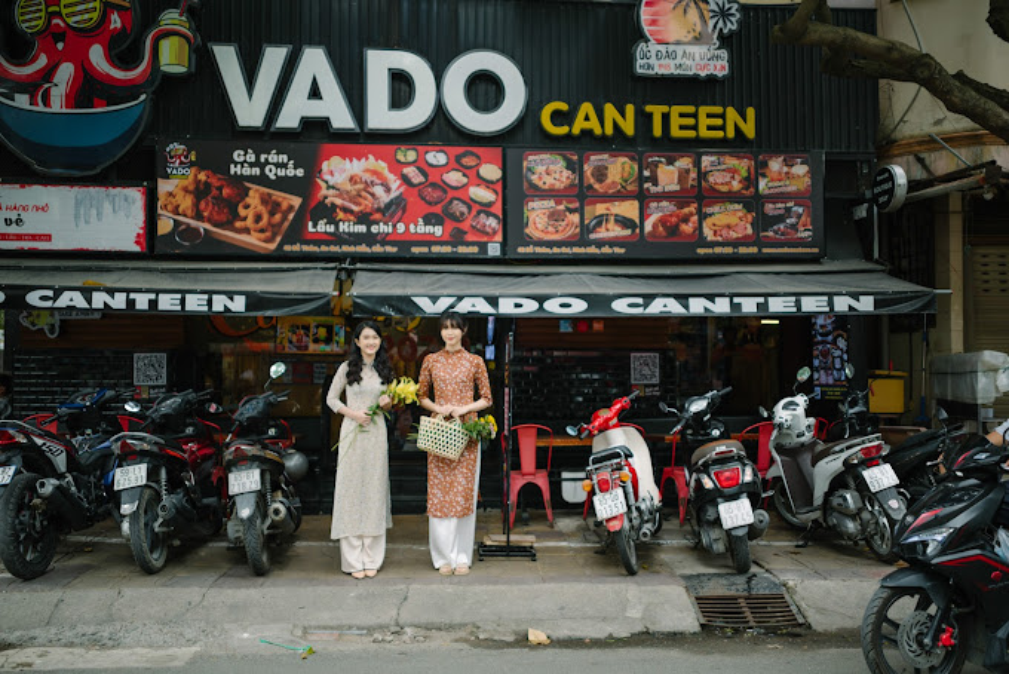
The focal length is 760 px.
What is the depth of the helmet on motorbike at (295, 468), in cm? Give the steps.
Edge pixels: (294, 449), (294, 482)
Real size ~ 30.6 cm
Size in pixels = 482 - 449 = 33 px
Depth = focal length * real size / size in pixels = 760 * 30.6 / 33 = 704.7 cm
